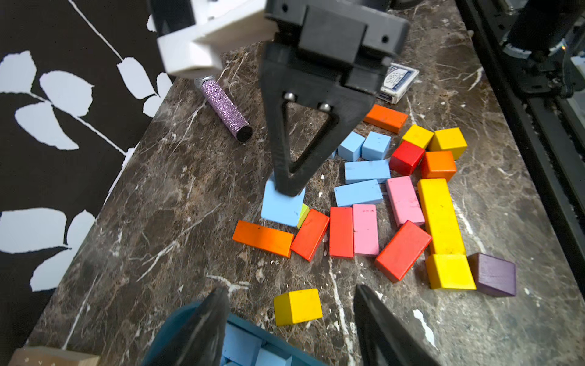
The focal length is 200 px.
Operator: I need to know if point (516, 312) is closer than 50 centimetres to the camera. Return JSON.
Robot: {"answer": true}
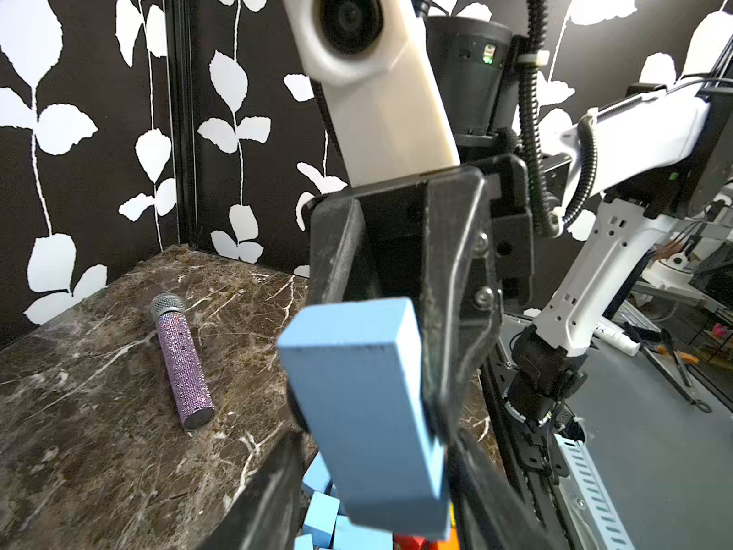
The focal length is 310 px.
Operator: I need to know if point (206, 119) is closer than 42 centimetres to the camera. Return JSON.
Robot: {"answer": false}
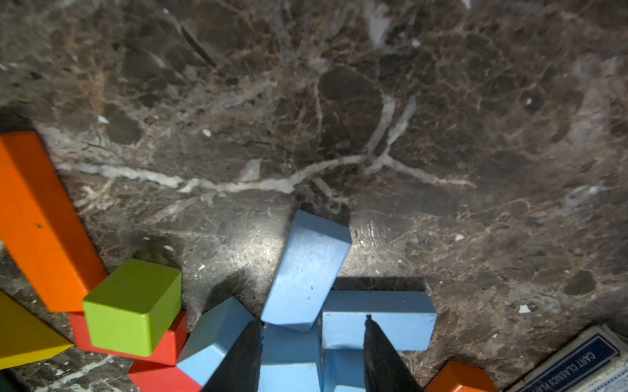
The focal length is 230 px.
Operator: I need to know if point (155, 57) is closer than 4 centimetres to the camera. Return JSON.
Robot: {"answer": false}
